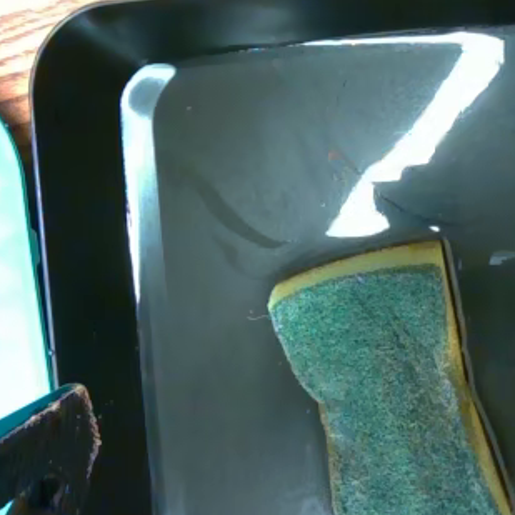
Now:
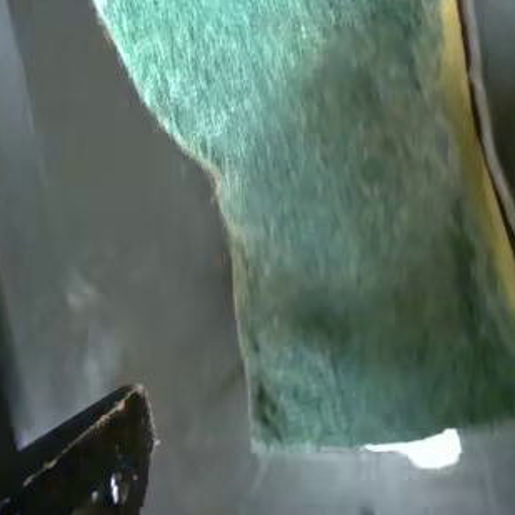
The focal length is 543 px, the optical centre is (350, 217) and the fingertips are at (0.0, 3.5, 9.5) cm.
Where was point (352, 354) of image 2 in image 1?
[401, 514]
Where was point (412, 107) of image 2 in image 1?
[432, 377]
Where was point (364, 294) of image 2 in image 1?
[409, 481]
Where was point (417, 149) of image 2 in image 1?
[435, 398]
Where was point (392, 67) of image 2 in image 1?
[422, 358]
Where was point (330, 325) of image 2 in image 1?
[390, 498]
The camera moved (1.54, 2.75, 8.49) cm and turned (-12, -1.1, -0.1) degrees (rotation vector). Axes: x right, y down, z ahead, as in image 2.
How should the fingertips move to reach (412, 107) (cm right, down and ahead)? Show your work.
Match in image 1: (432, 377)
Lens distortion: small
With the camera's turn undone = (432, 377) rotated by (12, 1.1, 0.1) degrees = (439, 259)
Disparity in y = 259 - 107 = 152 px
Pixels from centre = 259 - 217 = 42 px
Depth = (focal length * move down - pixels from centre * move ahead) / disparity = (543 * 2.75 - 42 * 8.49) / 152 = (1493.25 - 356.58) / 152 = 1136.67 / 152 = 7.5 cm
Right of the camera = (x - centre x) * depth / focal length = (412 - 350) * 7.5 / 543 = 0.9 cm
Down from the camera = (y - centre y) * depth / focal length = (107 - 217) * 7.5 / 543 = -1.5 cm
From the fingertips = (right, down, depth) - fingertips = (0.9, -1.5, 7.5) - (0.0, 3.5, 9.5) = (0.9, -5.0, -2.0) cm
Between the fingers? no
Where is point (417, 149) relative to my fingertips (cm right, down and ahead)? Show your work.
Match in image 1: (435, 398)
Lens distortion: small
With the camera's turn undone = (435, 398) rotated by (12, 1.1, 0.1) degrees = (441, 279)
Disparity in y = 279 - 149 = 130 px
Pixels from centre = 279 - 217 = 62 px
Depth = (focal length * move down - pixels from centre * move ahead) / disparity = (543 * 2.75 - 62 * 8.49) / 130 = (1493.25 - 526.38) / 130 = 966.87 / 130 = 7.4 cm
Right of the camera = (x - centre x) * depth / focal length = (417 - 350) * 7.4 / 543 = 0.9 cm
Down from the camera = (y - centre y) * depth / focal length = (149 - 217) * 7.4 / 543 = -0.9 cm
From the fingertips = (right, down, depth) - fingertips = (0.9, -0.9, 7.4) - (0.0, 3.5, 9.5) = (0.9, -4.4, -2.1) cm
Between the fingers? no
